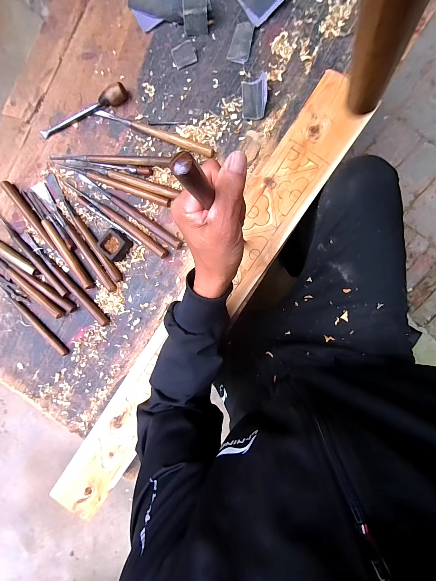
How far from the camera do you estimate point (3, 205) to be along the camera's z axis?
50.6 centimetres

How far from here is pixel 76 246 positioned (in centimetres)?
48.8

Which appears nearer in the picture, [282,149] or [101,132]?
[282,149]

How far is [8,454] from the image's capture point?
3.683 feet

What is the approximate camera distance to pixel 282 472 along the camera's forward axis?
0.212 metres

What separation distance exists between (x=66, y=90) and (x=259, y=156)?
0.396 meters

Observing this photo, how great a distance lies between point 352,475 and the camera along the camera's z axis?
0.632ft

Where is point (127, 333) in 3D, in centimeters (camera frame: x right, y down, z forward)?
(-18.1, 8.5, 49.3)

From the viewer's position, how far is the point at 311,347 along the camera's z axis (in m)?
0.465

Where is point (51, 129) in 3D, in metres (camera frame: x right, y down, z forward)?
(-0.326, -0.316, 0.484)

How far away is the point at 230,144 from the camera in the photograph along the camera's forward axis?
437 mm

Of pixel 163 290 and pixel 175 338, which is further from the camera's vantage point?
pixel 163 290

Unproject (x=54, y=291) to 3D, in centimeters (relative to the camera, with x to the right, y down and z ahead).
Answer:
(-32.9, 0.2, 49.6)

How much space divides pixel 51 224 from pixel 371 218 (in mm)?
570

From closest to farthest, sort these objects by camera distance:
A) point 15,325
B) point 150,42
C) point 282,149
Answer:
point 282,149 → point 150,42 → point 15,325

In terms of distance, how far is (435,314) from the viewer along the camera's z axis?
82.3 centimetres

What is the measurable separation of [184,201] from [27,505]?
1632mm

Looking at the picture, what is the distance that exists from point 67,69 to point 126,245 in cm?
35.6

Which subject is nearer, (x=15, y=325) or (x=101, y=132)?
(x=101, y=132)

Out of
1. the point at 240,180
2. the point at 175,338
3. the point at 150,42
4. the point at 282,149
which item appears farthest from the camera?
the point at 150,42

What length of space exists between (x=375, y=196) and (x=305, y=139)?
0.142 m

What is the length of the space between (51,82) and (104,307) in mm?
451

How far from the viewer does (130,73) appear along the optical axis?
1.496 feet
